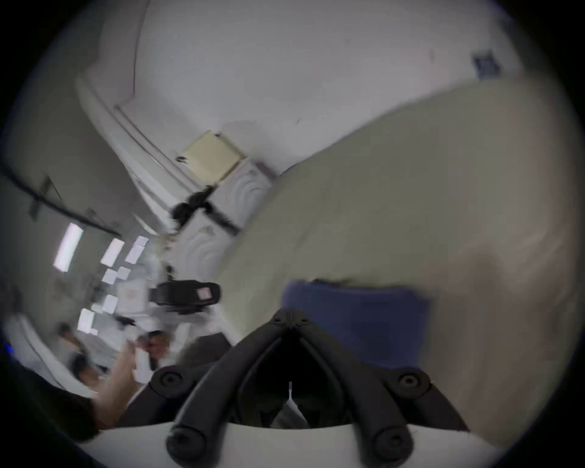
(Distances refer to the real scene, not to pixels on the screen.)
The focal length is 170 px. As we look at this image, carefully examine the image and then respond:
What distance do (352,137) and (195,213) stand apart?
115.5 cm

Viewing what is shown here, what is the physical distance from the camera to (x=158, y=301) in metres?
0.21

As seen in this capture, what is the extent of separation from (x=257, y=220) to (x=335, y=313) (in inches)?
33.27

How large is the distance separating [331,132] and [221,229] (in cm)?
105.7

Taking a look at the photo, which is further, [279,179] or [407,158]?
[279,179]

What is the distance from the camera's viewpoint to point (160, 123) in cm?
164.4

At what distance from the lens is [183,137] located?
70.20 inches

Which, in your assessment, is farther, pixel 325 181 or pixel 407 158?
pixel 325 181

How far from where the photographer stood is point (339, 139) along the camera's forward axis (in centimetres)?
105.0

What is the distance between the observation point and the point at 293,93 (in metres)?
0.91

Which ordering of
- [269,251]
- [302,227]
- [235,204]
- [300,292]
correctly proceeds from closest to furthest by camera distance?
[300,292] → [302,227] → [269,251] → [235,204]

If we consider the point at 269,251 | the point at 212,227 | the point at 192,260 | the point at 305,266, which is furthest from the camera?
the point at 212,227

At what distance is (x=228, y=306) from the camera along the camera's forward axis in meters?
0.54

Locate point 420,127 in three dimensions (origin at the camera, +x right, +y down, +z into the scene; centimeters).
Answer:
(39.7, -33.2, 37.5)

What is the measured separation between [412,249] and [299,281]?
22.4 centimetres

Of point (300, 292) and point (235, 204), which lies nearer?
point (300, 292)

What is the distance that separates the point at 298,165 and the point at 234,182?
54.3cm

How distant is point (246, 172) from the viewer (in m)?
1.43

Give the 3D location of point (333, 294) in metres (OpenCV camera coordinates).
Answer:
(0.063, 0.093, 0.253)

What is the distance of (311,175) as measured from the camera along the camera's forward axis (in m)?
0.80

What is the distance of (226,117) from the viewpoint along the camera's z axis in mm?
1301

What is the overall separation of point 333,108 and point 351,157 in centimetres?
57.9

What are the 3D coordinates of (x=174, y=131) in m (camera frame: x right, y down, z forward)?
(-1.619, -1.410, 1.727)
